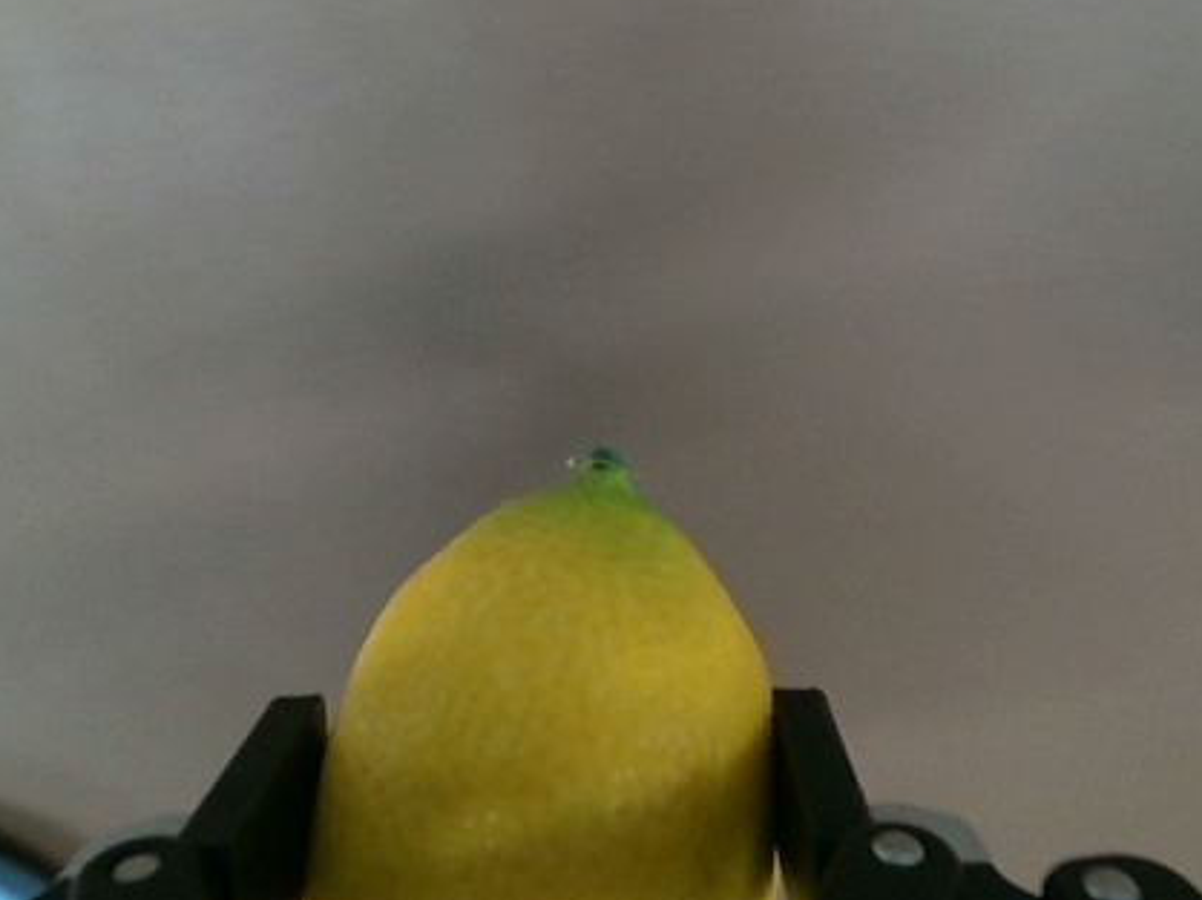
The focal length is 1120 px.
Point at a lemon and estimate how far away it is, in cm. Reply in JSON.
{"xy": [542, 812], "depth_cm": 12.3}
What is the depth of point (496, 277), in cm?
31.8
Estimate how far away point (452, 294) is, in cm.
32.2
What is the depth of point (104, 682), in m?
0.410
